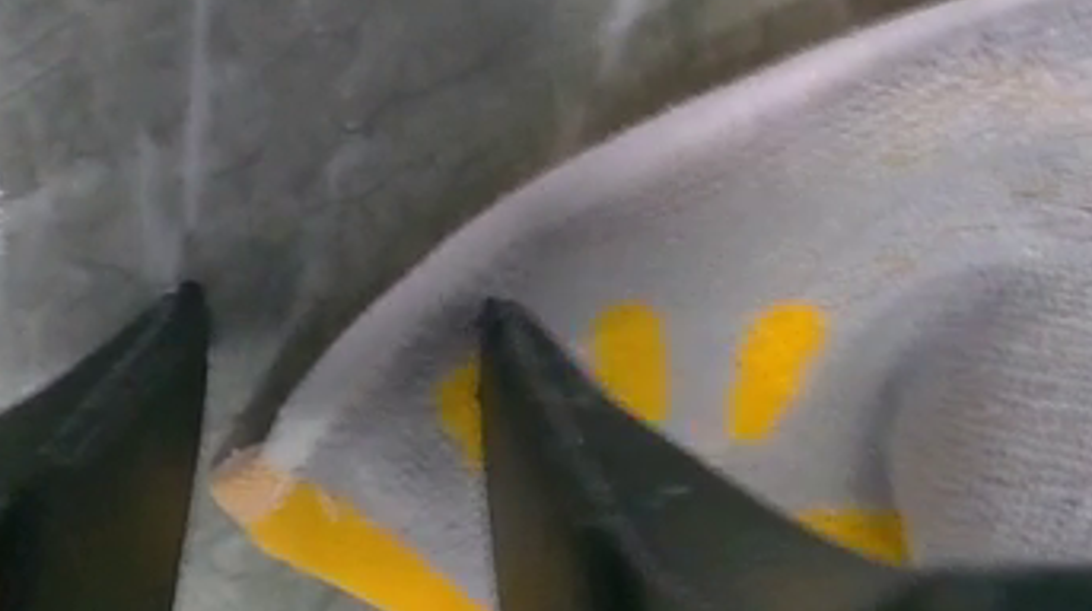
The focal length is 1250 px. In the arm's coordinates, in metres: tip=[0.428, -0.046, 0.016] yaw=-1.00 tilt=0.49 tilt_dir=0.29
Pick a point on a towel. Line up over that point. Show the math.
Towel: at (1023, 275)
Where the gripper would land: (333, 300)
Offset right in the picture ≈ 0.078 m
Offset up in the picture ≈ 0.010 m
Picture right, in the arm's axes = (cos(yaw), sin(yaw)) = (cos(-1.00), sin(-1.00)) = (0.540, -0.841)
Picture up, in the arm's axes = (-sin(yaw), cos(yaw)) = (0.841, 0.540)
Move = offset right * picture right + offset up * picture up = 0.078 * (0.540, -0.841) + 0.010 * (0.841, 0.540) = (0.051, -0.060) m
New position = tip + move = (0.428, -0.046) + (0.051, -0.060) = (0.479, -0.106) m
Length of the move = sqrt(0.051^2 + (-0.060)^2) = 0.079 m
Lined up before moving (within 0.02 m)? 0.079 >= 0.02, so no
